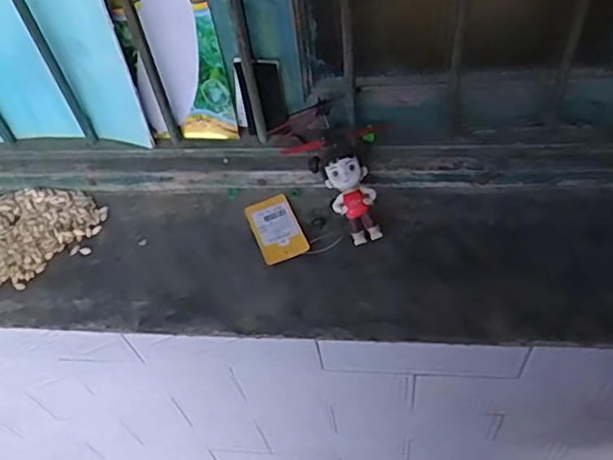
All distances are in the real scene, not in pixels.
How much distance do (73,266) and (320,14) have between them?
36.3 centimetres

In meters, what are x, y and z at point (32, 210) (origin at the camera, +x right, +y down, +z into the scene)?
(-0.309, -0.023, 0.674)

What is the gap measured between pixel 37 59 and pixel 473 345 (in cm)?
50.9

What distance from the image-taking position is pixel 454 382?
60.5cm

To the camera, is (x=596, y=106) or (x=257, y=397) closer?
(x=596, y=106)

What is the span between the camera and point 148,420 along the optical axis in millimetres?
795

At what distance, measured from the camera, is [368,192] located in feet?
1.958

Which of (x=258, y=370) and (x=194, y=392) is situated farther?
(x=194, y=392)

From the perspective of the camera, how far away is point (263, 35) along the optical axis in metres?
0.571

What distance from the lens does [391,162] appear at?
0.628 metres

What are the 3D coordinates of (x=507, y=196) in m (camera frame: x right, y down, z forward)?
(0.204, -0.034, 0.605)

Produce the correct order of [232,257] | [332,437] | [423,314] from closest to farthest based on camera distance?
1. [423,314]
2. [232,257]
3. [332,437]

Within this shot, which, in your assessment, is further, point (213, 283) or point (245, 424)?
point (245, 424)

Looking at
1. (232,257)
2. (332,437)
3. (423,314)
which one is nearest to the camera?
(423,314)

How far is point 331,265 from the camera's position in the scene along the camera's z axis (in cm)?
59.5

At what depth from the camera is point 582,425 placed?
0.670 metres

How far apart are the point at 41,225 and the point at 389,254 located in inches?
15.06

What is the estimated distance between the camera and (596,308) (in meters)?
0.537

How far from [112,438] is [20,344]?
0.307 m

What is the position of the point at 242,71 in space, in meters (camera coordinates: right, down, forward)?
(-0.063, -0.155, 0.584)

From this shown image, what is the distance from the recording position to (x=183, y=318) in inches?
22.75

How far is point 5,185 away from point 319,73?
0.385m

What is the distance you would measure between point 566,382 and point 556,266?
11.8 centimetres
